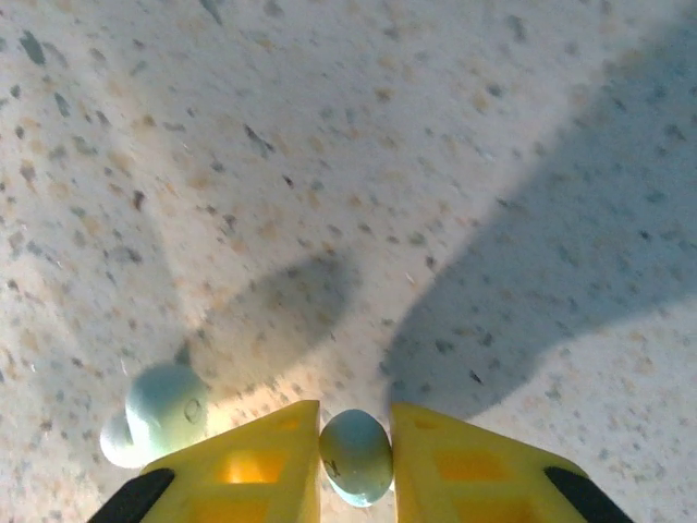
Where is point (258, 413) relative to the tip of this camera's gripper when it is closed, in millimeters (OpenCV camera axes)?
(-23, 0, 7)

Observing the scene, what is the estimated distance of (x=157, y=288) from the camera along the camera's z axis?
8.8 centimetres

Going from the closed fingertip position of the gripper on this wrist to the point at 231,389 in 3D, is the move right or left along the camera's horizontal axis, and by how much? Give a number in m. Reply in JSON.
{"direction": "left", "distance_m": 0.029}

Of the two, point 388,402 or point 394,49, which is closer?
point 394,49

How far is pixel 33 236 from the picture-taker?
8.3cm

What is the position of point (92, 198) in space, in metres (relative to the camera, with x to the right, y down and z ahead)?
(-0.050, -0.013, 0.082)

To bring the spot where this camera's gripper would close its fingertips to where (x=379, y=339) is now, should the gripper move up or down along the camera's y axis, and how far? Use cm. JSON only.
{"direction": "up", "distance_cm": 1.8}

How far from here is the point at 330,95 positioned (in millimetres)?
78

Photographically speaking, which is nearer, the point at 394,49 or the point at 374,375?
the point at 394,49

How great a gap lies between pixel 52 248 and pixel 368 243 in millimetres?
63

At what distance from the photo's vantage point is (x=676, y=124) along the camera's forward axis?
0.084m

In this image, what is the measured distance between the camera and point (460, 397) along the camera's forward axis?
0.102m

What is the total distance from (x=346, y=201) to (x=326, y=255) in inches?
0.48

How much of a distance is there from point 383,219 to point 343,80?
0.090 feet

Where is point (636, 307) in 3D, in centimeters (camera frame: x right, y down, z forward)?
(6.6, 1.0, 9.7)

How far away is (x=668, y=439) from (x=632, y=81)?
9.2cm

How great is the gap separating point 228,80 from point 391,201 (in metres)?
0.038

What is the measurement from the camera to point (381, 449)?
3.33 inches

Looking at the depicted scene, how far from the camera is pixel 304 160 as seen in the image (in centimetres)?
8.2

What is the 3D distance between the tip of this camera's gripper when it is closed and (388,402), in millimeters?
12

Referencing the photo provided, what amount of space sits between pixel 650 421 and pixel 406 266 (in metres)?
0.079

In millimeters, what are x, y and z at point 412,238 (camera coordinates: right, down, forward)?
(13, -6, 88)

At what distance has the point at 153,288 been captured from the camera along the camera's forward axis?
3.48 inches

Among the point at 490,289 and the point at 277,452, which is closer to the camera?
the point at 277,452

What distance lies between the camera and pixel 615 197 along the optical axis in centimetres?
8.8
